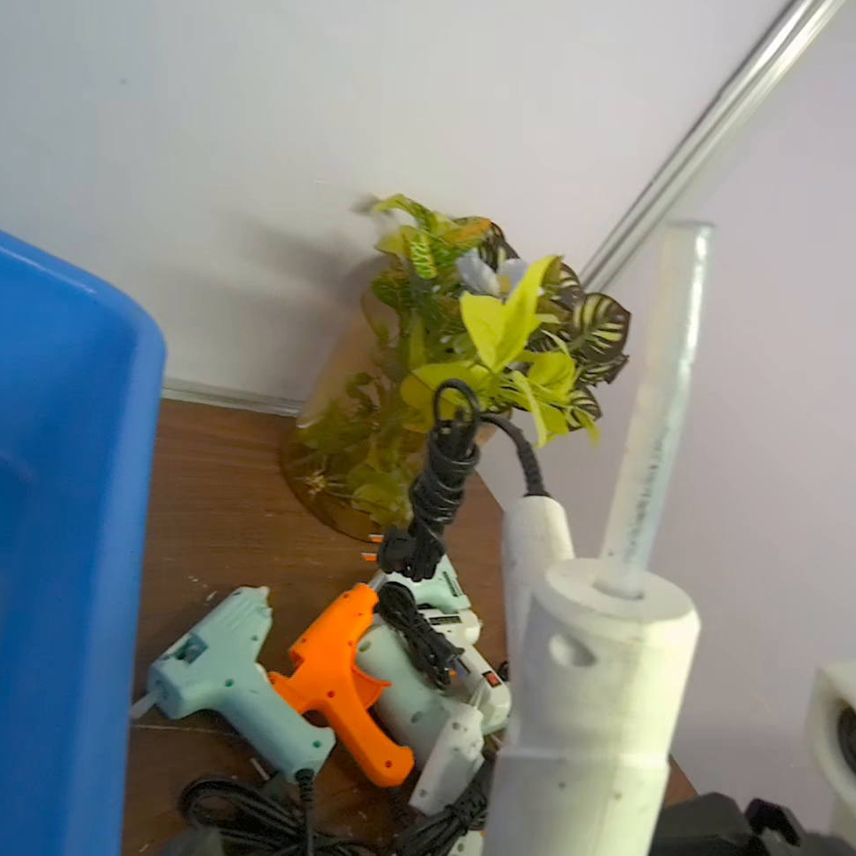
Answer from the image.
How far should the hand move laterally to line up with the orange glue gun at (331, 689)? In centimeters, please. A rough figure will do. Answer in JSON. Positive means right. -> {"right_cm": -11}
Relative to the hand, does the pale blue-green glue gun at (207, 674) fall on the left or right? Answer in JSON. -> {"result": "left"}
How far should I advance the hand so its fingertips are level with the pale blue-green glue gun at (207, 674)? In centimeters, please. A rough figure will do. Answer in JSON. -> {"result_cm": 20}
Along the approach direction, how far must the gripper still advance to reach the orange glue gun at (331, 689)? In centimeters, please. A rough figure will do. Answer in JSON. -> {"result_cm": 24}
